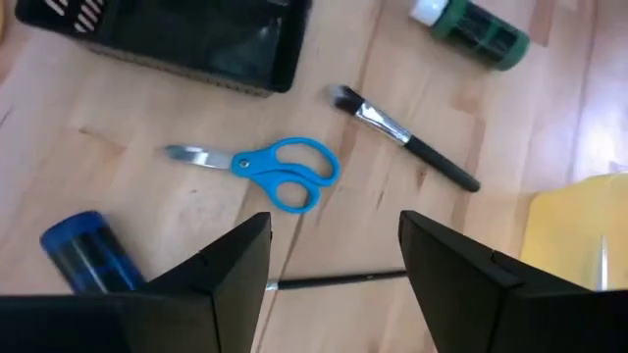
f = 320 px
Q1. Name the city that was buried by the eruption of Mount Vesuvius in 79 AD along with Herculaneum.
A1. The city was Pompeii.

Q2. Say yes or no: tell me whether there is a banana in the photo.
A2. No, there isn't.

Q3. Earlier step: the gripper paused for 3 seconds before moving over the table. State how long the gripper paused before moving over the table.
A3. 3 seconds

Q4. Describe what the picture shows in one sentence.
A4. A black two-fingered gripper is above a wooden table with blue-handled scissors, a brush, a thin dark stick-like tool, a black basket, a yellow container, and blue and green bottles or jars.

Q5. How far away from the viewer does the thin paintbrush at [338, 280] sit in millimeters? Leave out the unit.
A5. 235

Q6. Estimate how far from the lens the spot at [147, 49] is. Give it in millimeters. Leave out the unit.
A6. 233

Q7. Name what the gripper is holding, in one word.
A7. Nothing

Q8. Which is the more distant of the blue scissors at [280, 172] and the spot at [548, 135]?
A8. spot at [548, 135]

